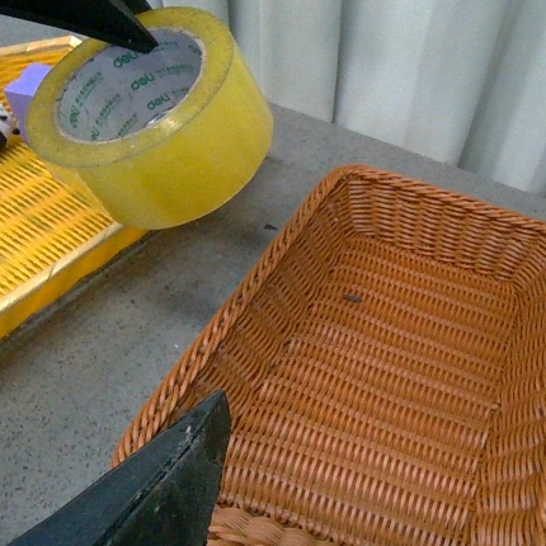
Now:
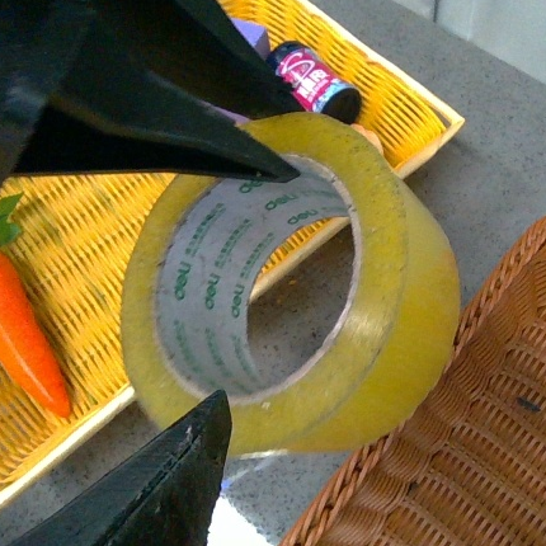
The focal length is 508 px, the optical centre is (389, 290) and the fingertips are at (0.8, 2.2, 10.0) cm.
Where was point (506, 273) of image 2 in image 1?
[313, 200]
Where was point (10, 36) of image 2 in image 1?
out of view
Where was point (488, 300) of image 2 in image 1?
[303, 216]
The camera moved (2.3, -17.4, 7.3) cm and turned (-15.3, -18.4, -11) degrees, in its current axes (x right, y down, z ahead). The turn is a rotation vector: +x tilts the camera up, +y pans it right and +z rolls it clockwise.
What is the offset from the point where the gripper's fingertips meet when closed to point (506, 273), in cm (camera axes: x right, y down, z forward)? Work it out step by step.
Same point in image 1: (313, 200)
Lens distortion: small
With the camera's turn undone = (313, 200) rotated by (15.3, 18.4, 11) degrees = (513, 49)
Disparity in y = 49 - 273 = -224 px
Pixels from centre = 49 - 290 = -241 px
Depth = (focal length · move down - pixels from centre · move ahead) / disparity = (508 · (-17.4) - (-241) · 7.3) / (-224) = (-8839.2 - (-1759.3)) / (-224) = -7079.9 / (-224) = 31.6 cm
Right of the camera = (x - centre x) · depth / focal length = (506 - 389) · 31.6 / 508 = 7.3 cm
Down from the camera = (y - centre y) · depth / focal length = (273 - 290) · 31.6 / 508 = -1.1 cm
From the fingertips = (right, down, depth) - fingertips = (7.3, -1.1, 31.6) - (0.8, 2.2, 10.0) = (6.5, -3.3, 21.6) cm
If I closed now, would that point be between the fingertips? no
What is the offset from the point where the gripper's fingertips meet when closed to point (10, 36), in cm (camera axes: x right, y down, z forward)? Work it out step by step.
Same point in image 1: out of view, so can't triangulate
Estimated depth ≈ 9.7 cm
Right of the camera = (x - centre x) · depth / focal length = (10 - 389) · 9.7 / 508 = -7.2 cm
Down from the camera = (y - centre y) · depth / focal length = (36 - 290) · 9.7 / 508 = -4.8 cm
From the fingertips = (right, down, depth) - fingertips = (-7.2, -4.8, 9.7) - (0.8, 2.2, 10.0) = (-8.0, -7.0, -0.3) cm
If I closed now, would that point be between the fingertips? no
